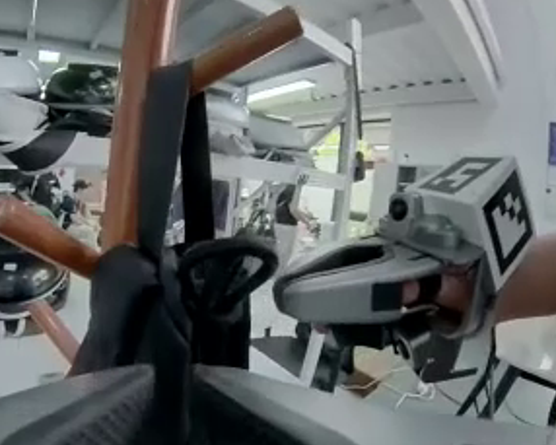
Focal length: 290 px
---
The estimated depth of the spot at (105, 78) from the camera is 0.54 m.
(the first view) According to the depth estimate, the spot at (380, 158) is 4.07 m from the camera.
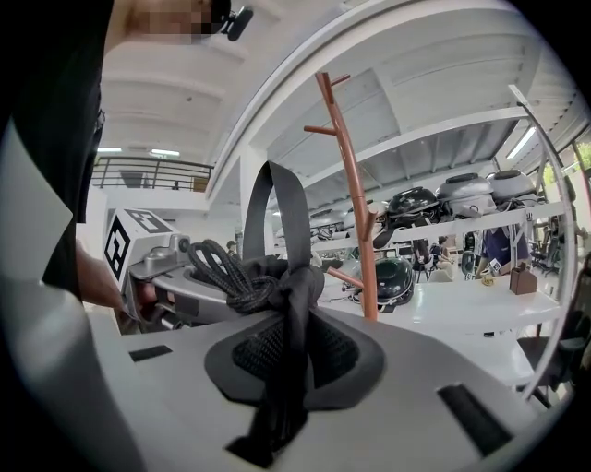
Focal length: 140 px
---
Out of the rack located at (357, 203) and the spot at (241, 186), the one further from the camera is the spot at (241, 186).
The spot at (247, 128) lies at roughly 1.46 m from the camera.
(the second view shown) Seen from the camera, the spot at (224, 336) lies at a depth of 0.06 m.
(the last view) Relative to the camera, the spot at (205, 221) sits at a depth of 3.92 m.
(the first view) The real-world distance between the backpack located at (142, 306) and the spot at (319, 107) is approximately 3.96 m.
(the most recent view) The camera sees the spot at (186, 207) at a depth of 3.06 m.
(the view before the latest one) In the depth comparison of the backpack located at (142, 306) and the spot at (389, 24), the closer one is the backpack located at (142, 306).
